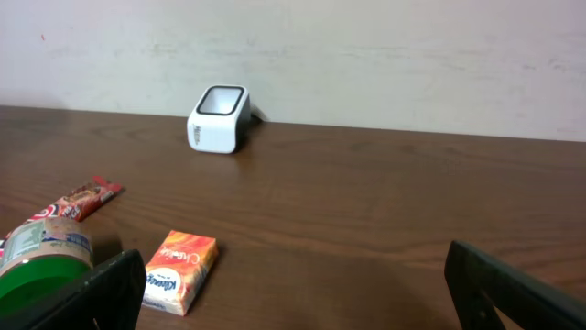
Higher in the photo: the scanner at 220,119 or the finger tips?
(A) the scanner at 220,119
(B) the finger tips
A
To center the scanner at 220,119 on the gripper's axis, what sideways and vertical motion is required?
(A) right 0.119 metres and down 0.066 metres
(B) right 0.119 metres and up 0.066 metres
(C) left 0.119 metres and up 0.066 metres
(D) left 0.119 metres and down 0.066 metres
D
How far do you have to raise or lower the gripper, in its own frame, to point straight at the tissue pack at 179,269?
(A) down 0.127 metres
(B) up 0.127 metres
A
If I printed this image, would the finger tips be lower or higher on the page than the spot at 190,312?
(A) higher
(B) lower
A
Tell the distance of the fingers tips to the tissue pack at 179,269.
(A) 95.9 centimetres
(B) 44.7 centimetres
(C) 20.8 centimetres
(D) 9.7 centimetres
C
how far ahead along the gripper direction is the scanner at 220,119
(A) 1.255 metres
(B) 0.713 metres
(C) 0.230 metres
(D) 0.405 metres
D
